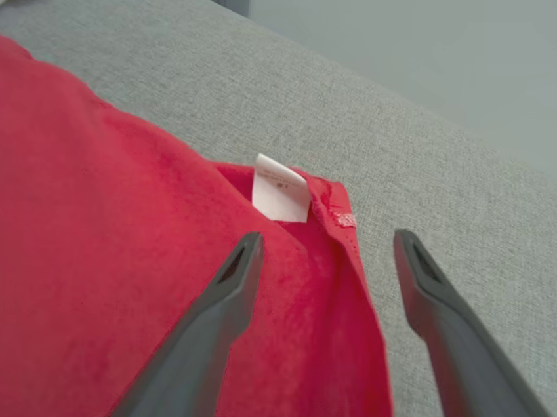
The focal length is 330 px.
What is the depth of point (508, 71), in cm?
48.7
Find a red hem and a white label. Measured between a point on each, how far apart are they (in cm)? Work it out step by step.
Red hem: at (354, 275), depth ≈ 13.5 cm
White label: at (280, 189), depth ≈ 13.9 cm
Gap across the image ≈ 4.8 cm
Depth gap = 13.9 − 13.5 = 0.4 cm
Distance = √(gap across the image² + depth gap²) = √(4.8² + 0.4²) = 4.8 cm
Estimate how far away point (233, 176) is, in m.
0.143
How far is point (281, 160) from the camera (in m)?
0.170
